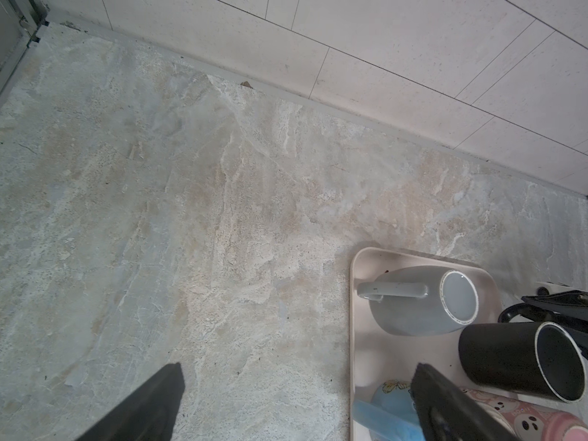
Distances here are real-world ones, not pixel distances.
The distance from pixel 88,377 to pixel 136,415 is 23 centimetres.
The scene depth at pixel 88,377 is 22 centimetres.
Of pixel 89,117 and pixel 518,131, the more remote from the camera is pixel 518,131.
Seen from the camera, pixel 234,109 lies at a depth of 37 centimetres.
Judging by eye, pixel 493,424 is 6 centimetres from the camera.
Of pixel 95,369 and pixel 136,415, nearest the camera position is pixel 136,415.
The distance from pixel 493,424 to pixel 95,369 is 30 centimetres.
